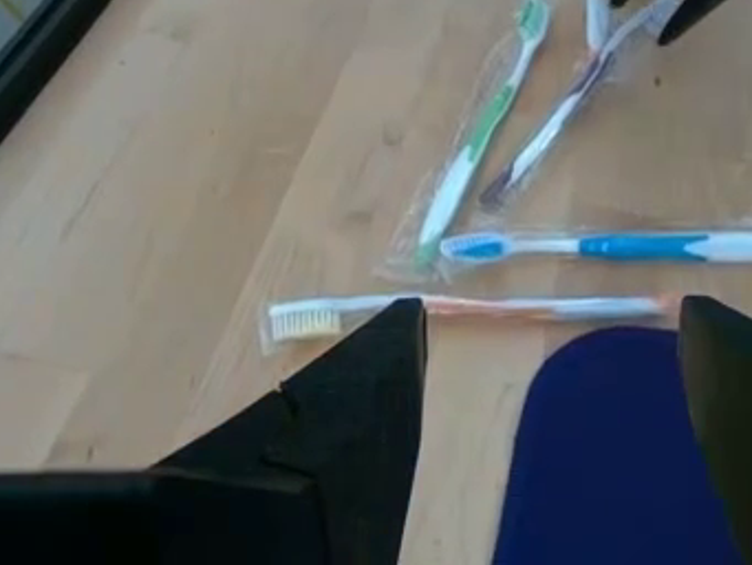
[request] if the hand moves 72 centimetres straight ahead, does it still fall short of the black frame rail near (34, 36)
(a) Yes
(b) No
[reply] (b)
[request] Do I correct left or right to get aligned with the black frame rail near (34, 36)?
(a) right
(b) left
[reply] (b)
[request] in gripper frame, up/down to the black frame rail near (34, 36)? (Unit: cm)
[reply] Up: 0.5 centimetres
